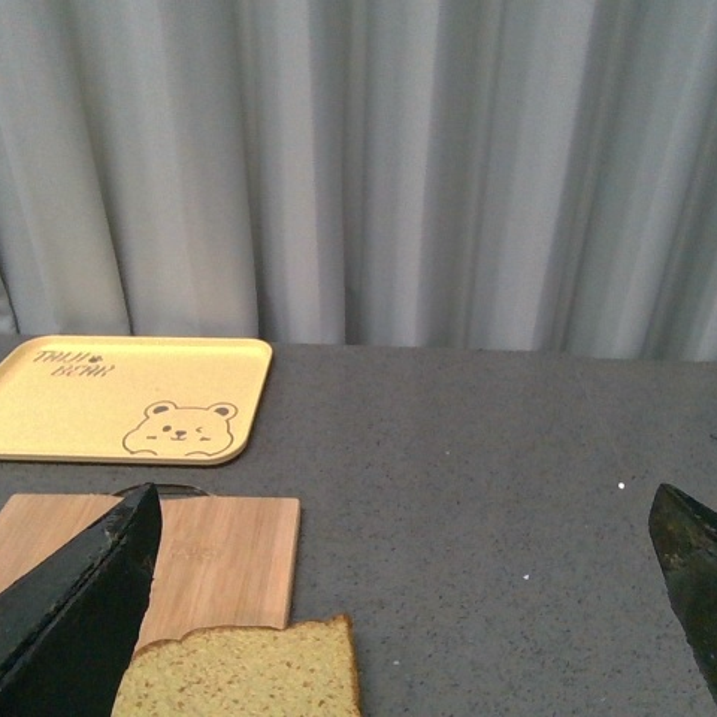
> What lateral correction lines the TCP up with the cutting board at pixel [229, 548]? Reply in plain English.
I need to move sideways to line up with the cutting board, and the move is 3.7 inches to the left.
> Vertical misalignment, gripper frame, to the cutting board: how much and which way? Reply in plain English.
The vertical component of the cutting board's offset from the gripper axis, in the wrist image, is 10.4 inches down.
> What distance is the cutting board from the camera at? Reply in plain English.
From where the picture was taken, the cutting board is about 17.1 inches away.
